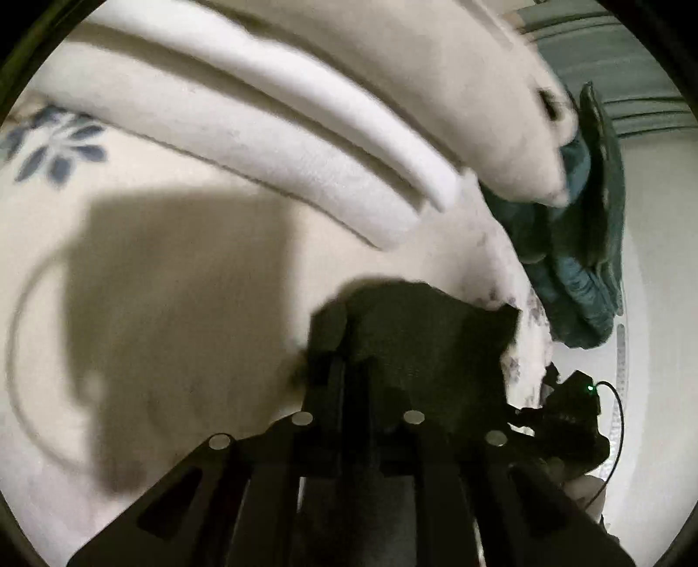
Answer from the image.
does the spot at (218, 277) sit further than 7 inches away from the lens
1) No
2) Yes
1)
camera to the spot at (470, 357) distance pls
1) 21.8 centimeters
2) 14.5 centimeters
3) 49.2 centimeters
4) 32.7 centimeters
1)
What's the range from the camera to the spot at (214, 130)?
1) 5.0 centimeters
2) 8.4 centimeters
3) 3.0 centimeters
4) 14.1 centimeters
2)
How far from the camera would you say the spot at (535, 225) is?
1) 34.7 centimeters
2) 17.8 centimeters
1)
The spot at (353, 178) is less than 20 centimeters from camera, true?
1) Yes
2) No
1)
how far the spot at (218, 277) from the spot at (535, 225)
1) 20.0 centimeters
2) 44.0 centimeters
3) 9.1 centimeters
2)
